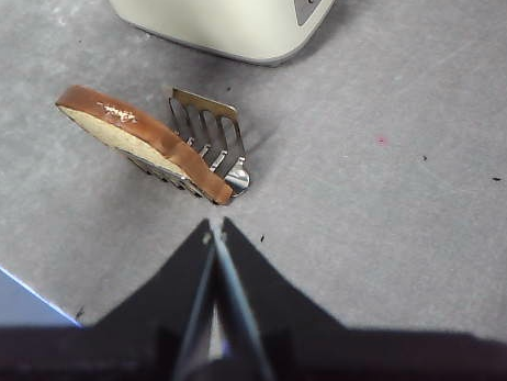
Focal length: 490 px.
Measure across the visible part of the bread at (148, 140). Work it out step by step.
Actual span ≈ 14.4 cm
Opposite edges: (63, 94), (224, 181)
Span in pixels = √((224 − 63)² + (181 − 94)²) = 183 px
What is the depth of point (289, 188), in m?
0.42
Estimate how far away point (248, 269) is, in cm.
9.9
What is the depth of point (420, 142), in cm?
41.2
